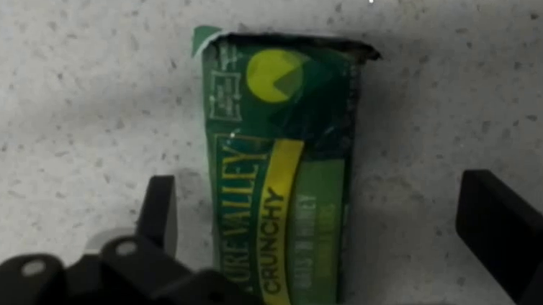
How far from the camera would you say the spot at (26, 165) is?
0.166 m.
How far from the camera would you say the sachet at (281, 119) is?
0.147 m.
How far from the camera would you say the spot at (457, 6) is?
0.155 m.
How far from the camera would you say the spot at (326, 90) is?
0.145 m.
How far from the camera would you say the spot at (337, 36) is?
0.155 m.
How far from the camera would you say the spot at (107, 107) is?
0.160 m.
